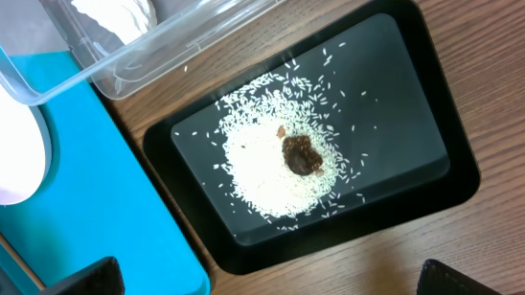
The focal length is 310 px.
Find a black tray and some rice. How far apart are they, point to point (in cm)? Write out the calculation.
Black tray: at (415, 96), depth ≈ 28.1 cm
Rice: at (271, 172), depth ≈ 33.2 cm
Offset across the image ≈ 14.8 cm
Depth offset = 33.2 − 28.1 = 5.1 cm
Distance = √(offset across the image² + depth offset²) = √(14.8² + 5.1²) = 15.7 cm
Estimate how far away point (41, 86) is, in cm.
34.8
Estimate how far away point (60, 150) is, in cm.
37.5
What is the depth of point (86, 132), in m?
0.359
